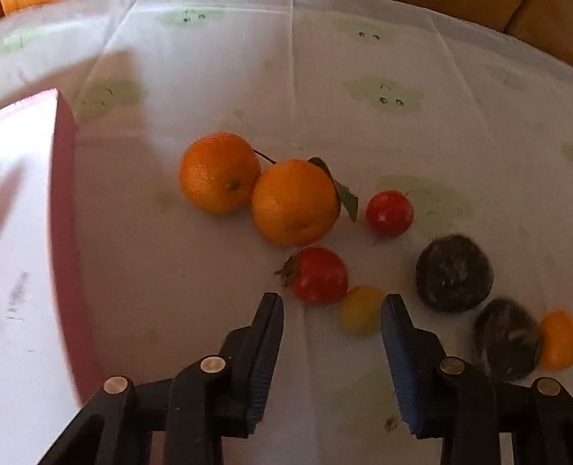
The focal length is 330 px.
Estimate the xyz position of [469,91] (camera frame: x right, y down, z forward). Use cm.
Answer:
(16.9, -13.2, 25.4)

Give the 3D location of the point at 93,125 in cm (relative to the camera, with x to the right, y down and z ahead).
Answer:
(-12.9, -6.7, 18.3)

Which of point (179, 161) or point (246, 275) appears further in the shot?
point (179, 161)

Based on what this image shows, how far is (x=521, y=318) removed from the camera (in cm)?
14.0

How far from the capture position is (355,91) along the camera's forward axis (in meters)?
0.226

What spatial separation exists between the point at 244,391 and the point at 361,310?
8.1 centimetres

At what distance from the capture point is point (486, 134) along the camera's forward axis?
232 mm

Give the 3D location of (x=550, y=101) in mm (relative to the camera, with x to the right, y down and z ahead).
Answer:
(324, -163, 288)

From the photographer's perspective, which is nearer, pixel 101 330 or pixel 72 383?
pixel 72 383

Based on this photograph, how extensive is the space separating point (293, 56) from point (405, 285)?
7.48 inches

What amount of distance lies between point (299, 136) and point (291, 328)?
116 mm

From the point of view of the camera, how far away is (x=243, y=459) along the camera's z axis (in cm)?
12.0

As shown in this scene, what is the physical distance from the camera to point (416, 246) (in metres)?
0.178

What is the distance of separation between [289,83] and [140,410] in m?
0.217

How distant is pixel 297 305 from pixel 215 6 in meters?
0.279

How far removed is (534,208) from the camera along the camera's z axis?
206mm

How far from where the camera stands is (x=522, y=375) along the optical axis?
0.424ft

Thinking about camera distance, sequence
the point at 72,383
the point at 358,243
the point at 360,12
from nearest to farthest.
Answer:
1. the point at 72,383
2. the point at 358,243
3. the point at 360,12

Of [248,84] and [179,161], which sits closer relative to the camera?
[179,161]

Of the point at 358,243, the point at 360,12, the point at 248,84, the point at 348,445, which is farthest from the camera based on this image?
the point at 360,12

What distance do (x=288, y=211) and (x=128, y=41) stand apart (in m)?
0.221

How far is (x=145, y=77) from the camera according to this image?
20.6 centimetres

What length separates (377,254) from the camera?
17.3cm
